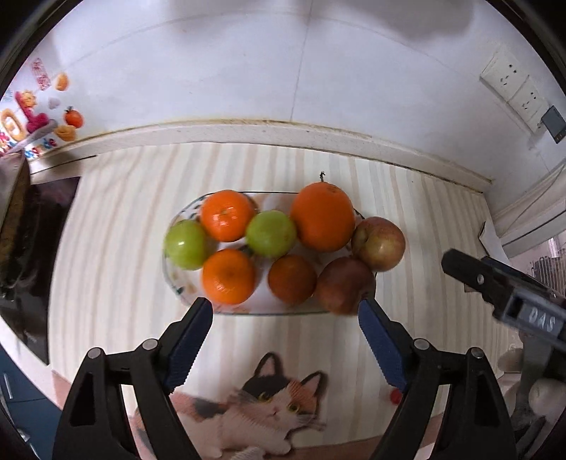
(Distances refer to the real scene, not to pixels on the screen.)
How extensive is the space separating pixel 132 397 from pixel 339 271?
34.1cm

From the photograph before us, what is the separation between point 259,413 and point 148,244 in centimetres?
28.1

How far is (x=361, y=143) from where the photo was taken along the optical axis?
1.140ft

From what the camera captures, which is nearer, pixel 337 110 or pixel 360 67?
pixel 360 67

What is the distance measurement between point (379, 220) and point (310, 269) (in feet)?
0.31

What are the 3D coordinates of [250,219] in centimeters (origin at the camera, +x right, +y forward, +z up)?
(-3.9, 25.7, 1.3)

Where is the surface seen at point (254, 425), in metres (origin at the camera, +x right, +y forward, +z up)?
(-0.038, 0.195, -0.252)

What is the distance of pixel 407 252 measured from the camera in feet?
1.02

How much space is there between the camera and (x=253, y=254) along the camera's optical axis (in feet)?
0.91

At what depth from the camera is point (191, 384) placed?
21.1 cm

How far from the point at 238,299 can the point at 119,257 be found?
0.688 feet

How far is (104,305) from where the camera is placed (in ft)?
0.76

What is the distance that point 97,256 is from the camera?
0.26 metres

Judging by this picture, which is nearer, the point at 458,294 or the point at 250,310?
the point at 250,310

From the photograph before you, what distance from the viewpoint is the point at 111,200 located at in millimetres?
297

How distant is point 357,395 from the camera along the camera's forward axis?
221 millimetres

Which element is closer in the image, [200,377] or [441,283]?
[200,377]

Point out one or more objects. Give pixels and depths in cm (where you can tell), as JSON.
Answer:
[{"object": "glass plate", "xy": [183, 283]}, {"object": "darker red apple", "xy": [345, 288], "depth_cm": 20.3}, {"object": "big orange", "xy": [322, 216], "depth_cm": 23.1}, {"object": "striped tabletop", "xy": [106, 247], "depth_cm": 26.5}]
